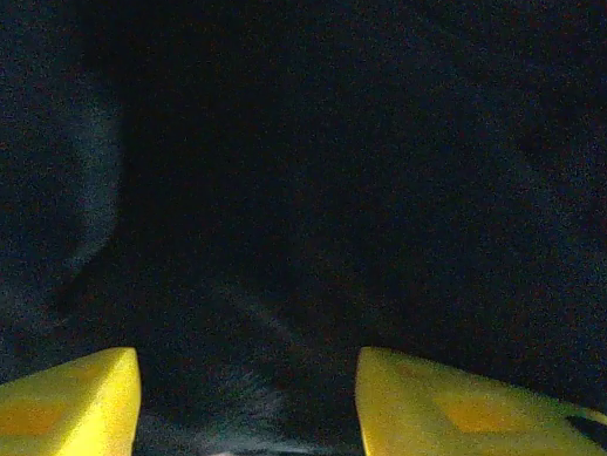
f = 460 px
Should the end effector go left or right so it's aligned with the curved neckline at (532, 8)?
right
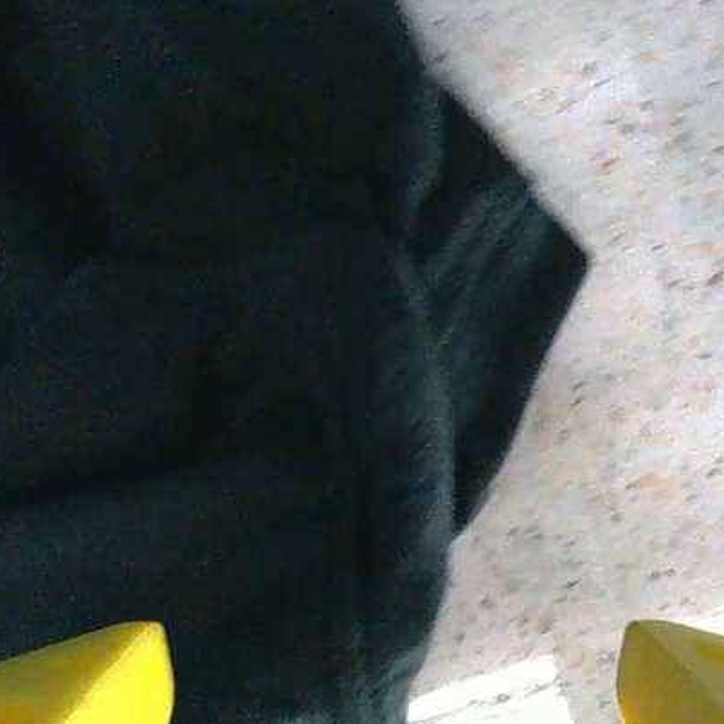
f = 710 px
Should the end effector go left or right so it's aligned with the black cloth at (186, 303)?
left
